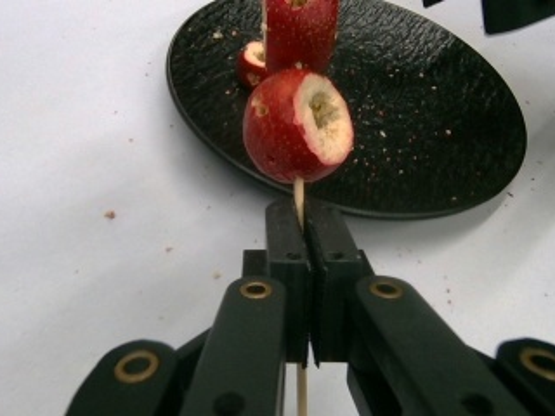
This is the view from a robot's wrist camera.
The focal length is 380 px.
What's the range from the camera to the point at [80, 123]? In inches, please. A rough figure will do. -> Estimated at 8 inches.
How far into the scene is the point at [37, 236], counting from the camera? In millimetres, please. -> Maybe 154 millimetres.
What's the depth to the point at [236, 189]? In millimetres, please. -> I'd say 187 millimetres.
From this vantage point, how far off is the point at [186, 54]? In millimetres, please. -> Maybe 212 millimetres.
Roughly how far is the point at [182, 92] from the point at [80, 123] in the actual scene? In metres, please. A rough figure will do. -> About 0.06 metres, straight-line.
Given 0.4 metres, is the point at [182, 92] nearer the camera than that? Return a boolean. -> True
